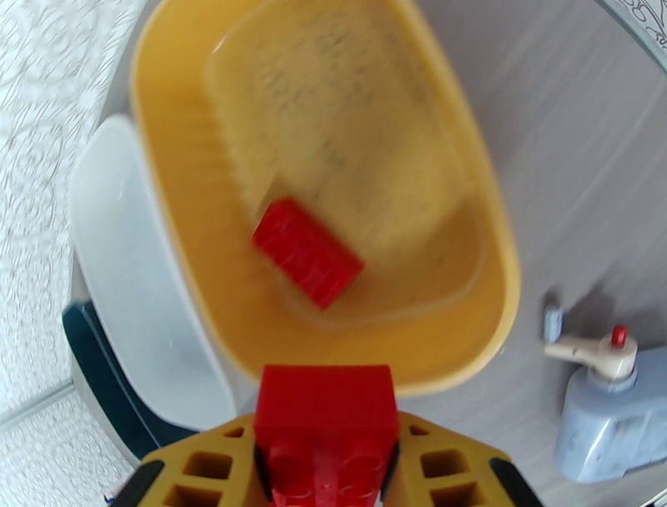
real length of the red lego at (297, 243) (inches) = 2.5
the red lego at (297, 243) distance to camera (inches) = 7.9
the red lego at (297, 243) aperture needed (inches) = 1.4
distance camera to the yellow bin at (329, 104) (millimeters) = 187
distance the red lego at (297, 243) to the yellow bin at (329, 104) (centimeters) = 8.2
